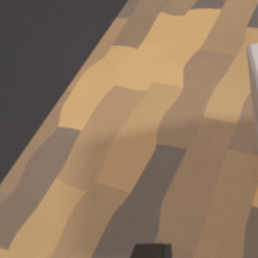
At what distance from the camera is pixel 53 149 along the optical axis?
8.19 inches

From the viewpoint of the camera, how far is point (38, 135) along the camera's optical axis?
0.217m

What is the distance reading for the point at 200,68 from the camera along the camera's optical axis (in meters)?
0.212

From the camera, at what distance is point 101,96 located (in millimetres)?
221

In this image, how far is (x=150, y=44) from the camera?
0.772ft

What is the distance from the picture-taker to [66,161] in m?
0.201

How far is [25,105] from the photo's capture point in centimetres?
23.6

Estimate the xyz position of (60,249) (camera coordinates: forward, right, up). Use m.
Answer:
(0.173, -0.027, -0.049)

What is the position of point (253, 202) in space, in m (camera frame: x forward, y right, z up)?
(0.159, 0.049, -0.029)

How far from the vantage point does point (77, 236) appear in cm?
17.4

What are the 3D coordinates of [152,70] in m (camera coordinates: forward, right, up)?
(0.222, 0.012, 0.031)

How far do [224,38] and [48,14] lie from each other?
124 mm

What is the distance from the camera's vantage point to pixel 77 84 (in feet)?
0.763
